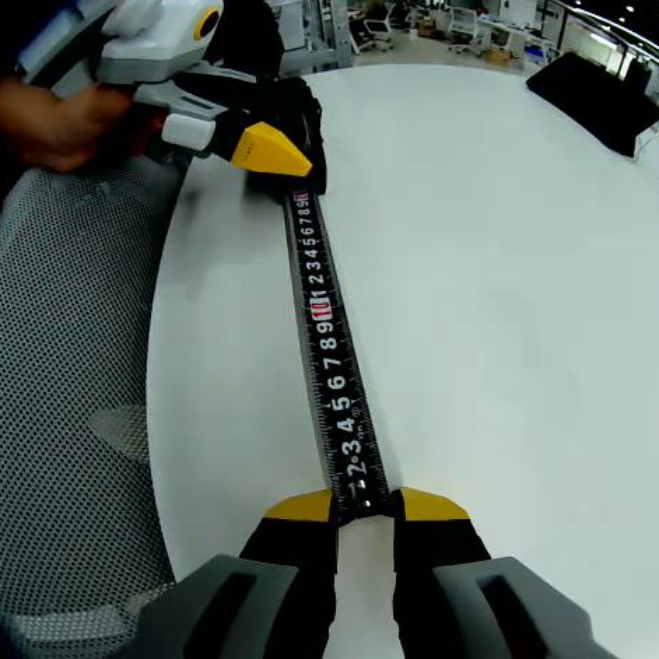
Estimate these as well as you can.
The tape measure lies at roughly 113 millimetres from the camera.
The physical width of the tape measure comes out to 22 millimetres.
